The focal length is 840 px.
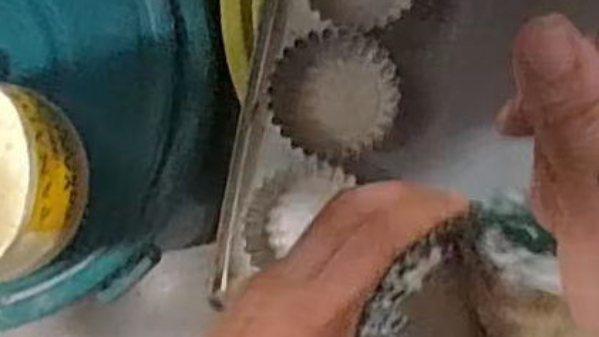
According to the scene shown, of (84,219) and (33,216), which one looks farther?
(84,219)

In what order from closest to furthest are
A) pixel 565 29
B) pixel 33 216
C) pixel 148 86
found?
pixel 565 29 → pixel 33 216 → pixel 148 86

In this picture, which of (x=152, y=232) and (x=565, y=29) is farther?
(x=152, y=232)

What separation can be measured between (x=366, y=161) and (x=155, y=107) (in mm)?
186

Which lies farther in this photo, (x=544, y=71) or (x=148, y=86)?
(x=148, y=86)

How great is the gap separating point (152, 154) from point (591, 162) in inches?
20.48

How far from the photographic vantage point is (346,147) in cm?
64.5

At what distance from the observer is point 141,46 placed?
704mm

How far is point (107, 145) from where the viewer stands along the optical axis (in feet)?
2.33

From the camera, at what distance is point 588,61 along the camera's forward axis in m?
0.23

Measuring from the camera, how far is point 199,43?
2.305ft

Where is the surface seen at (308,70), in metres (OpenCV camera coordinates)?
(0.007, -0.075, 0.642)

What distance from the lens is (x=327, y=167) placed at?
0.65 metres

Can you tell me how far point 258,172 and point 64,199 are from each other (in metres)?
0.14

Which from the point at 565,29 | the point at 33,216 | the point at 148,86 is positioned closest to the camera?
the point at 565,29

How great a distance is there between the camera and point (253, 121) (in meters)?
0.65

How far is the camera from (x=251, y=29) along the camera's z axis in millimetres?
700

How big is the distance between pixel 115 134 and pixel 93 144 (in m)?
0.02

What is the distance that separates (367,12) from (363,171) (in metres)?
0.13

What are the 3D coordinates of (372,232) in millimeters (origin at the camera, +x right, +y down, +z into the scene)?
(31, 27, 357)

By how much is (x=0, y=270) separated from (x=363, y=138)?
0.899 ft

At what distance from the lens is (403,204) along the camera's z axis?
35.8cm

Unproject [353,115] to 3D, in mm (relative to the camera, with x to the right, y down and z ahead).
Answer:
(42, -41, 644)
